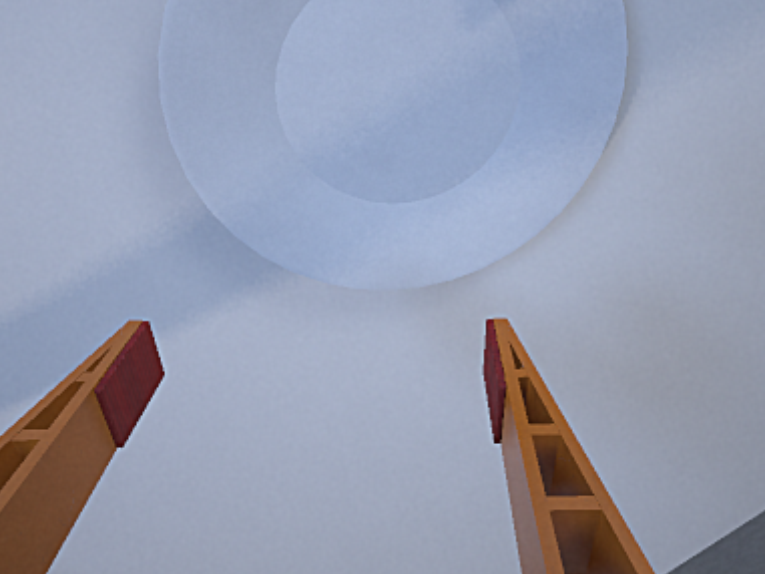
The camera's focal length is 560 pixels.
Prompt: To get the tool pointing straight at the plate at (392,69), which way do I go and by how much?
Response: Right by 15 mm, up by 43 mm.

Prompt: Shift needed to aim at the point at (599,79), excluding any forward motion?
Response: Right by 102 mm, up by 38 mm.

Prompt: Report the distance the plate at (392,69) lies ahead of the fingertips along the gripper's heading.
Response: 126 mm.

